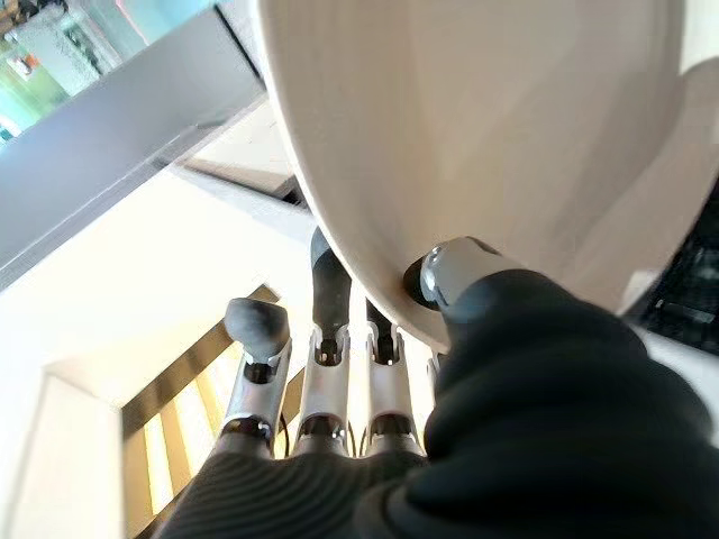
Q1. does the camera sit more than 390 mm from the surface at x=582, y=218
(yes/no)
A1. No.

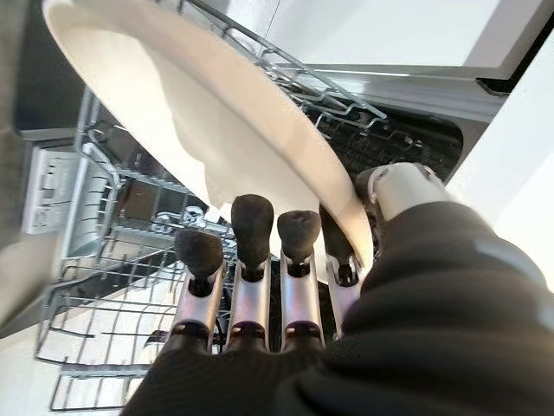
Q2. does the camera sit more than 200 mm from the surface at x=249, y=214
(yes/no)
A2. No.

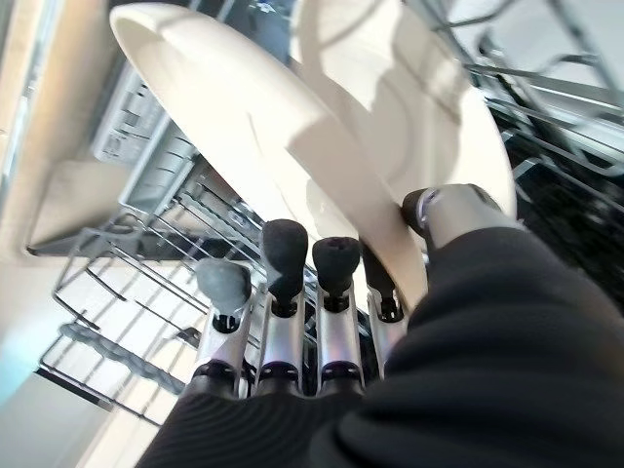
Q3. does the camera sit more than 200 mm from the surface at x=272, y=107
(yes/no)
A3. No.

